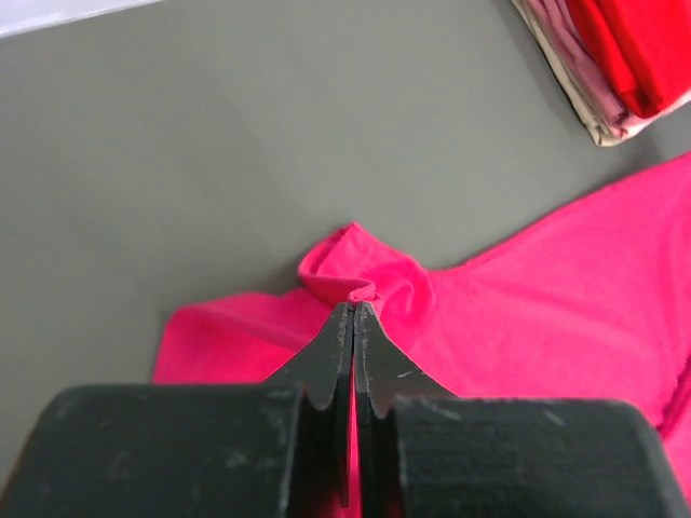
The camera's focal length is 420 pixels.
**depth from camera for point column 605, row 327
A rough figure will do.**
around 36 cm

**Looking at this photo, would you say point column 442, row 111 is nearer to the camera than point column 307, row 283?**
no

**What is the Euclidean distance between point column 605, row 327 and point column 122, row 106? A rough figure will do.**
around 39 cm

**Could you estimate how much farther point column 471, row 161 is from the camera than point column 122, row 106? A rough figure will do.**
around 11 cm

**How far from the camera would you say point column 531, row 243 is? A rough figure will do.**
around 35 cm

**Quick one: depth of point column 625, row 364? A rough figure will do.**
around 36 cm

